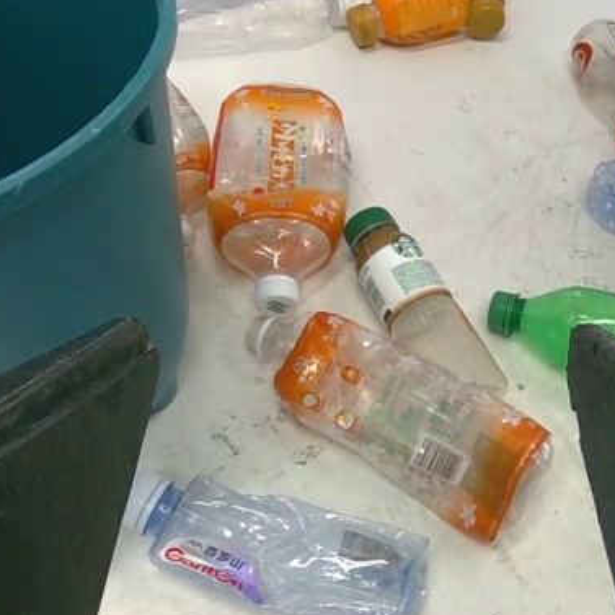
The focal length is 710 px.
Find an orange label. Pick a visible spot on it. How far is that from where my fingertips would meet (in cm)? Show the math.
Where the fingertips would meet: at (356, 335), depth ~ 14.9 cm
Orange label: at (413, 424), depth ~ 43.6 cm
Forward = object depth - fingertip depth = 43.6 - 14.9 = 28.7 cm
Right of the fingertips ~ 2.5 cm
Down from the fingertips ~ 8.8 cm
Straight-line distance = sqrt(forward**2 + right**2 + down**2) = sqrt(28.7**2 + 2.5**2 + 8.8**2) = 30.1 cm
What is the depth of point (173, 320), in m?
0.410
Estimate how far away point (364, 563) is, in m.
0.394
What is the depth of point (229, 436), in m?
0.463
